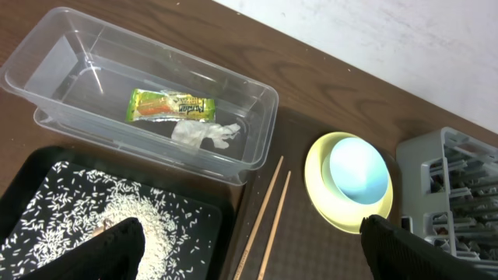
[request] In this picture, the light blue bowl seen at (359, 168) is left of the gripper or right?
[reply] right
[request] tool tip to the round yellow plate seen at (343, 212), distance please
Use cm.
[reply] 40.2
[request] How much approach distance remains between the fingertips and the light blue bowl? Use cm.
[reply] 33.5
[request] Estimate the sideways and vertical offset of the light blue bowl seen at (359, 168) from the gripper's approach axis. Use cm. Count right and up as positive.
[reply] (20.5, -18.6)
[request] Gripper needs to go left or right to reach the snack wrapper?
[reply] left
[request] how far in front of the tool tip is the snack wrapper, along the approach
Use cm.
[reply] 32.2
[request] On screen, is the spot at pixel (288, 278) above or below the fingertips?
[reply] below
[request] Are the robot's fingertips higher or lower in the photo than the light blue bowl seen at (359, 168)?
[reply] lower
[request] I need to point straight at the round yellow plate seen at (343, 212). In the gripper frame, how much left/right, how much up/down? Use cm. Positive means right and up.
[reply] (16.5, -24.1)
